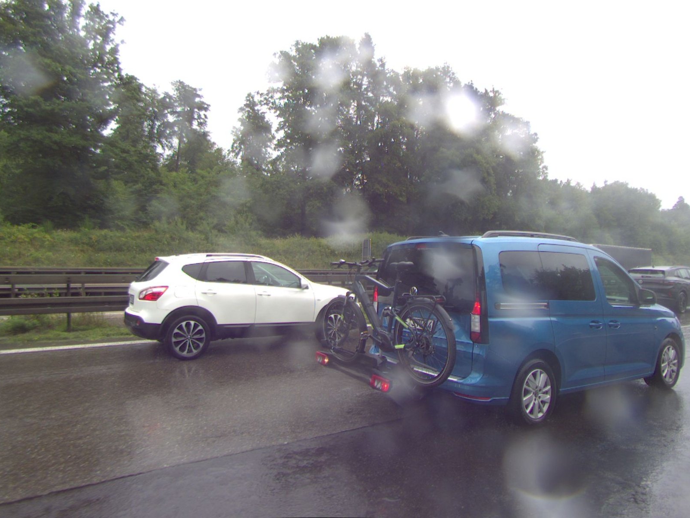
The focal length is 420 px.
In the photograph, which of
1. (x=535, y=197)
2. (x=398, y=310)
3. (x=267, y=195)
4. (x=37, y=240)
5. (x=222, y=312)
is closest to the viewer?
(x=398, y=310)

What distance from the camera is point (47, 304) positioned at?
26.1 feet

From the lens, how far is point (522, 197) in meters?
73.9

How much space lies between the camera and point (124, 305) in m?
5.88

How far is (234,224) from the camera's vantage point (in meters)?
38.8

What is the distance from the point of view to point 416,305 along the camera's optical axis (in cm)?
346

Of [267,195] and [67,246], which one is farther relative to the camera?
[267,195]

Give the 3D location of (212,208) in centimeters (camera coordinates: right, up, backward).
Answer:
(-1449, 534, -4580)

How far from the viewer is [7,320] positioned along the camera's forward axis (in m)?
8.11

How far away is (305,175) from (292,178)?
3146mm

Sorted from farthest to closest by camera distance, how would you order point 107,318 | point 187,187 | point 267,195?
point 267,195
point 187,187
point 107,318

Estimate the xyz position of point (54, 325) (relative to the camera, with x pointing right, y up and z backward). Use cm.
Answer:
(-589, -130, -835)

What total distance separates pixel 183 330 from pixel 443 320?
13.9 ft

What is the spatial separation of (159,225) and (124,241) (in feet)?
10.3

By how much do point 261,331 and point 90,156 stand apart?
36.4m

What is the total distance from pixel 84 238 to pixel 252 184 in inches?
833

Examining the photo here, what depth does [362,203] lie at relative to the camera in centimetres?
5363

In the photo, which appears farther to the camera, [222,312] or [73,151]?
[73,151]

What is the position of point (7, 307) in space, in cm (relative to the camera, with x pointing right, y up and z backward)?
(-626, -86, -760)

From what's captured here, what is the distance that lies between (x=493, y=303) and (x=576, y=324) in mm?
1278

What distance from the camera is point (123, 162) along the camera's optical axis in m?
35.7

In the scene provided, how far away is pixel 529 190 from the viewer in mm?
74006

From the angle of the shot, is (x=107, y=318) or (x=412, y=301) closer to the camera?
(x=412, y=301)
